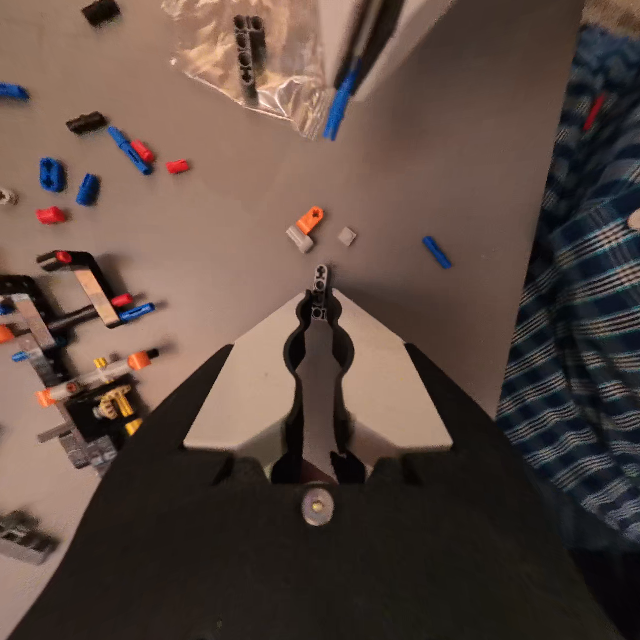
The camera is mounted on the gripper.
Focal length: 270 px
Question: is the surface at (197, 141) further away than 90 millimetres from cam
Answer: Yes.

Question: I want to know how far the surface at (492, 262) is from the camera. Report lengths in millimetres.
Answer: Roughly 176 millimetres.

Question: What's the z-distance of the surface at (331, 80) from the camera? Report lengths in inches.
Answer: The surface at (331, 80) sits about 3.4 inches away.

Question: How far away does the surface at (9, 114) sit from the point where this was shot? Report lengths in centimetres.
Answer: It's roughly 12.9 centimetres from the lens.

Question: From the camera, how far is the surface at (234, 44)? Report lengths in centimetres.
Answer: The surface at (234, 44) sits about 13.8 centimetres away.

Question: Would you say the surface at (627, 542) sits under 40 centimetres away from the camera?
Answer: Yes.

